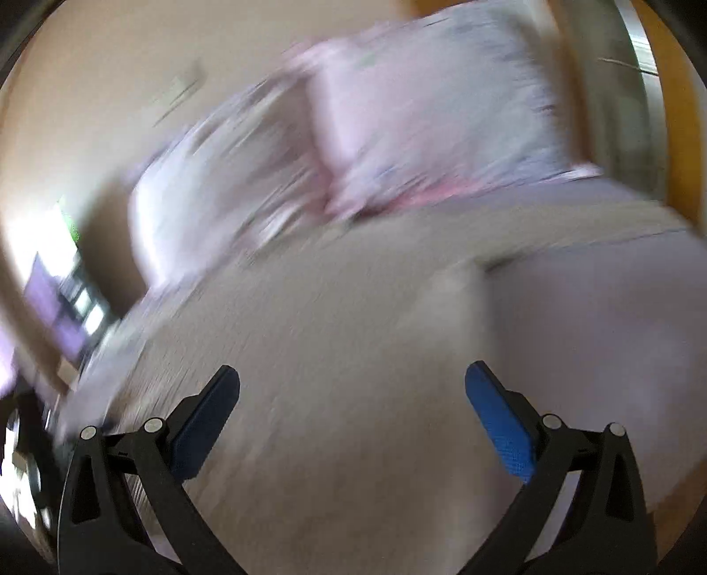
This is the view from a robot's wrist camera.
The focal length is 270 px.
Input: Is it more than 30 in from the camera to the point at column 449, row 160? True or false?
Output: False.
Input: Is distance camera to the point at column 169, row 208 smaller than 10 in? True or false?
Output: False.
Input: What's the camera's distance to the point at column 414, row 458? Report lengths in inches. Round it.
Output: It's 5 in away.
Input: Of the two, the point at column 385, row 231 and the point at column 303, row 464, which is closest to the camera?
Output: The point at column 303, row 464.
